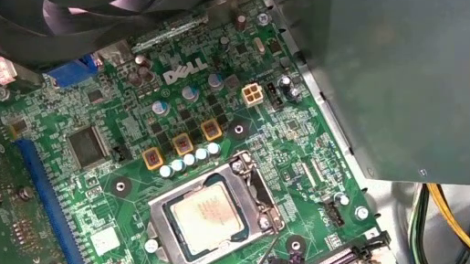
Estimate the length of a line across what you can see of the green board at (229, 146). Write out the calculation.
True span ~ 15.8 cm
Endpoints: (70, 225), (316, 104)
Span in the image = sqrt((316 - 70)**2 + (225 - 104)**2) = 274 px
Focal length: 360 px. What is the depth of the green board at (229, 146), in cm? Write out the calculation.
Distance = focal length * true span / span in the image = 360 * 15.8 / 274 = 20.8 cm
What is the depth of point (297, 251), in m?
0.21
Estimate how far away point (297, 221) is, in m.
0.21
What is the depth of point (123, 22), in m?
0.17
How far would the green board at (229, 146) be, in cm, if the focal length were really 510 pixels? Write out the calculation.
Distance = focal length * true span / span in the image = 510 * 15.8 / 274 = 29.4 cm
